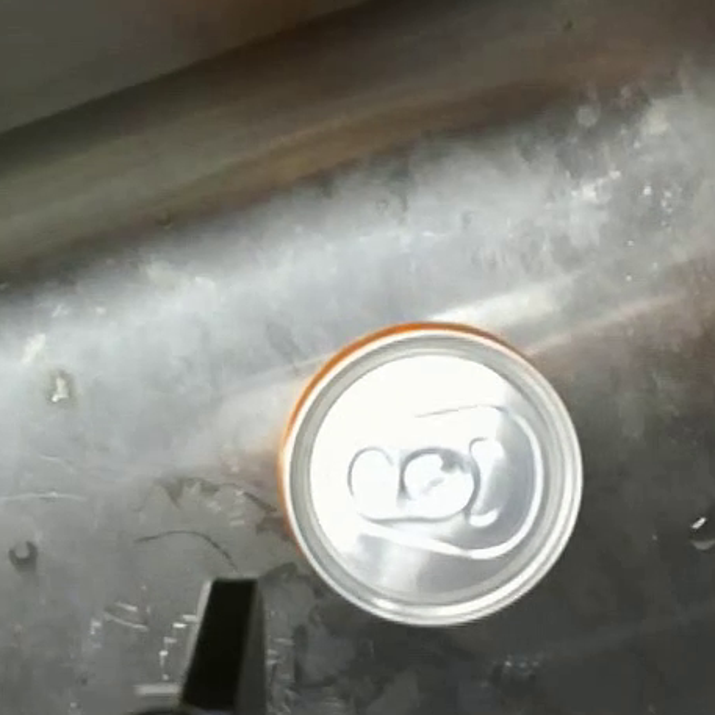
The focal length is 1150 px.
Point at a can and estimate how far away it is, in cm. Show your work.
Position in the image: (432, 449)
Opposite edges: (280, 474), (581, 474)
Size in the image = 581 − 280 = 301 px
Real size ≈ 5.5 cm
Distance from the camera = focal length × real size / size in the image = 1150 × 5.5 / 301 = 21.0 cm
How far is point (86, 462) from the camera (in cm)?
29.7
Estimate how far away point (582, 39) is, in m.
0.276
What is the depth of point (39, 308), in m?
0.291
